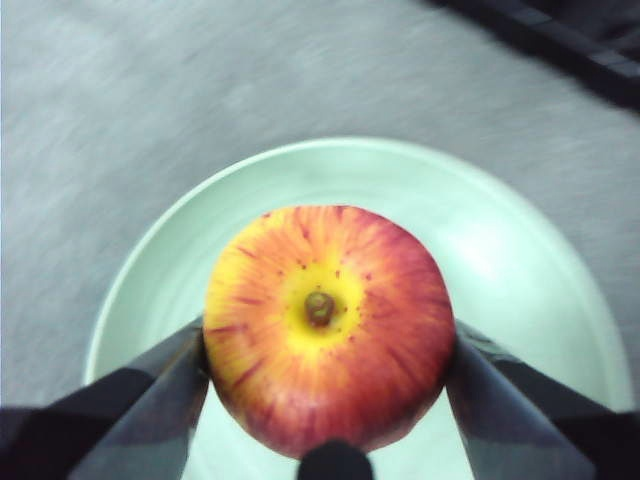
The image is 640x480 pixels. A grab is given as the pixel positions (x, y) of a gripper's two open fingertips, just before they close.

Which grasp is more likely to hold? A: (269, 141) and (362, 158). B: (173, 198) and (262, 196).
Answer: B

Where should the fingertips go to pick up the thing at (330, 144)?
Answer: [[269, 135], [293, 181]]

